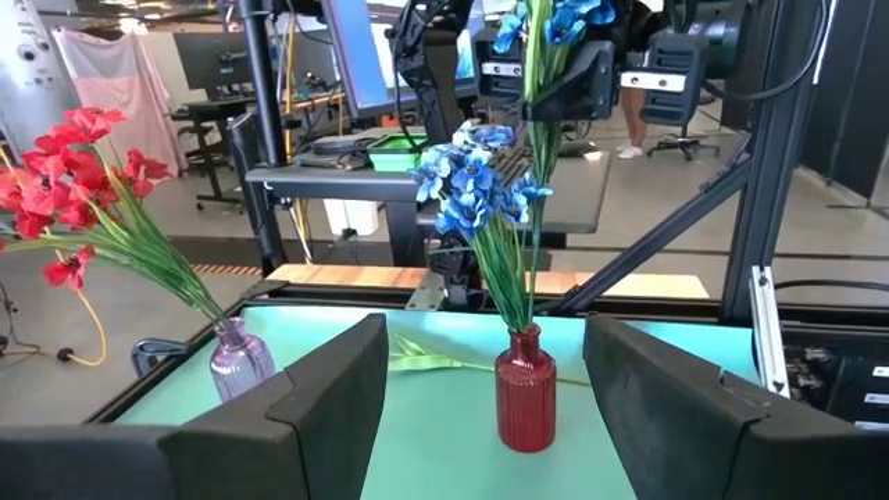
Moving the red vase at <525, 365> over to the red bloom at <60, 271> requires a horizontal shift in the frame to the left.
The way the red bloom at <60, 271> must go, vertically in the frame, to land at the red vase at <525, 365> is down.
